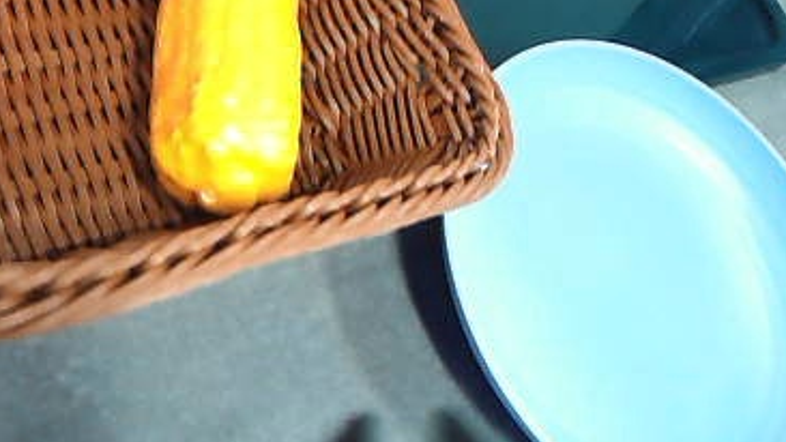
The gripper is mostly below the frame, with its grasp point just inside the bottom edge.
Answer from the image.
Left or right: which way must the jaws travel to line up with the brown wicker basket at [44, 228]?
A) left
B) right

A) left

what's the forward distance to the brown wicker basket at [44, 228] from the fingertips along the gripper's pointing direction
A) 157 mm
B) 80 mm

A) 157 mm

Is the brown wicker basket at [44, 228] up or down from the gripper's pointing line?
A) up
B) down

B) down

